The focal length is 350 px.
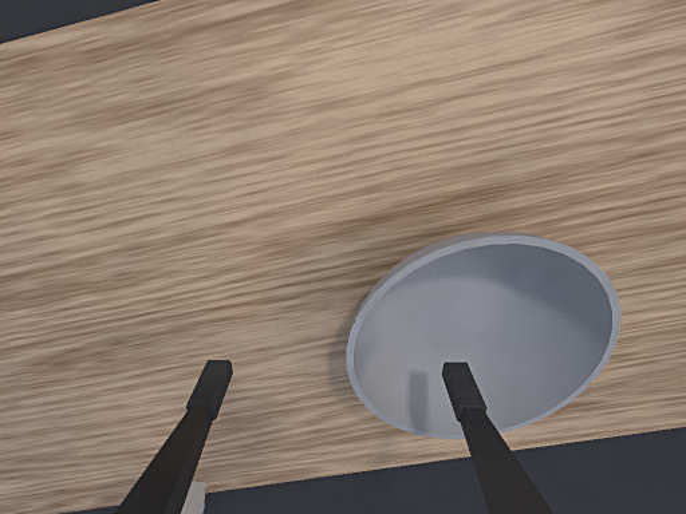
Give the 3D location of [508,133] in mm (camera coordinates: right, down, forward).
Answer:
(62, -46, 131)

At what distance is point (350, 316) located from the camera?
0.172 metres

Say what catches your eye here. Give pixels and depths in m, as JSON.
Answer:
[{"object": "bowl", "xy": [488, 321], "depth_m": 0.170}]

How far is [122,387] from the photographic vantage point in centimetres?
19.4

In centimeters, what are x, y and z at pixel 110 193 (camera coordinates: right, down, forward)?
(-9.2, -2.5, 14.0)

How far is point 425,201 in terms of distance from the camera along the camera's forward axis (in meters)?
0.144

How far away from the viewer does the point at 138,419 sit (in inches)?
8.14

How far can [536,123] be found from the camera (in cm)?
13.0

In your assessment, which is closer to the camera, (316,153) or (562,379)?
(316,153)

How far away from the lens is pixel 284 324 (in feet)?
0.571

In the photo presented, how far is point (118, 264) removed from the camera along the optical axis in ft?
0.512

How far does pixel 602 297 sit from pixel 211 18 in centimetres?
16.9

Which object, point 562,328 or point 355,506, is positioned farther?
point 355,506

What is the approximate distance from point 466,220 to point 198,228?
0.369 feet

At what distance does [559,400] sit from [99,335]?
22.0cm

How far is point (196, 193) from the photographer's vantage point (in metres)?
0.141

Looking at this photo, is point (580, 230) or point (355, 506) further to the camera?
point (355, 506)

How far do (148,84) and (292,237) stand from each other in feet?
0.244
